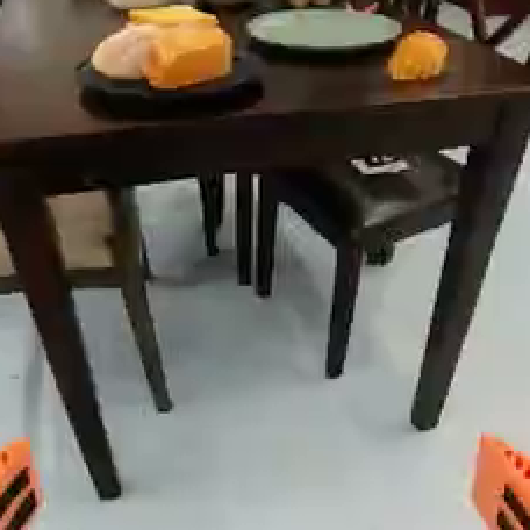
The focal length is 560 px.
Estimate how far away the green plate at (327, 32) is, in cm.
93.1
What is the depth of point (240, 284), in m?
1.627
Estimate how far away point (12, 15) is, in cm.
107.2
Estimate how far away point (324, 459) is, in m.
1.166
